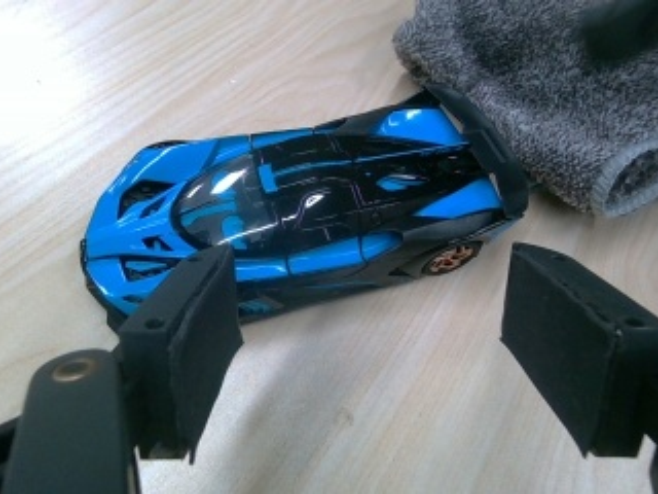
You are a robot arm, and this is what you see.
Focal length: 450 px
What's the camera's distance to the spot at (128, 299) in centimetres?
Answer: about 13.7 centimeters
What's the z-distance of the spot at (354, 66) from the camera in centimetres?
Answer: about 23.2 centimeters
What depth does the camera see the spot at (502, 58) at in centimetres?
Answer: about 20.2 centimeters
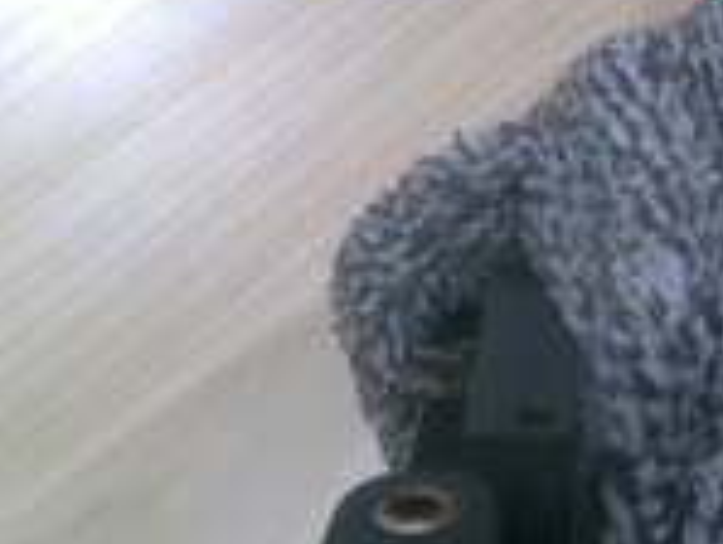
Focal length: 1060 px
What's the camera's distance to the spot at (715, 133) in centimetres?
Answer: about 8.6 centimeters
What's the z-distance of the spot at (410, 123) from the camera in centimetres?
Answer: about 22.5 centimeters
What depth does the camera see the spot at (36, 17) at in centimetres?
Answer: about 25.9 centimeters
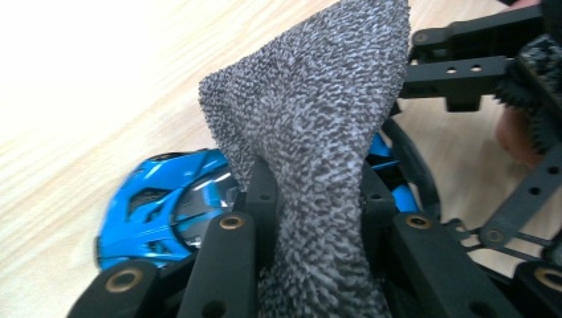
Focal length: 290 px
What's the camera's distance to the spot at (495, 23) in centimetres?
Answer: about 12.9 centimeters
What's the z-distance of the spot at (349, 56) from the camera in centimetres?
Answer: about 8.4 centimeters
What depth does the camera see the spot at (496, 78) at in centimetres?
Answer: about 12.9 centimeters
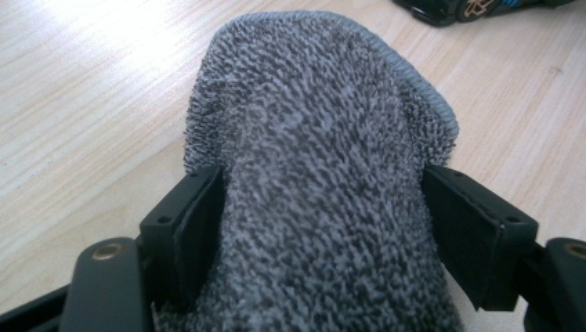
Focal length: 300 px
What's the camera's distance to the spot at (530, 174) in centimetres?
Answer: about 11.8 centimeters
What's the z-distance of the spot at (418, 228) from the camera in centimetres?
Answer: about 7.6 centimeters
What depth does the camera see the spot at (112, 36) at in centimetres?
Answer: about 16.1 centimeters
